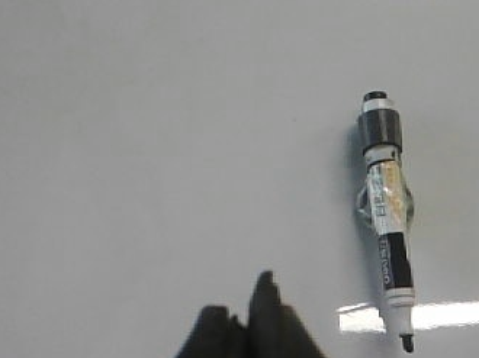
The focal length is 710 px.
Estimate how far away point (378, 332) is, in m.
0.377
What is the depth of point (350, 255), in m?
0.389
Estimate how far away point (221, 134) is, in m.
0.410
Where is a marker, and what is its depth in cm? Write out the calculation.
Position in the image: (389, 212)
Edges: (382, 91), (390, 330)
Apparent size = √((390 − 382)² + (330 − 91)²) = 239 px
Actual size ≈ 12.9 cm
Distance from the camera = focal length × actual size / apparent size = 710 × 12.9 / 239 = 38.3 cm
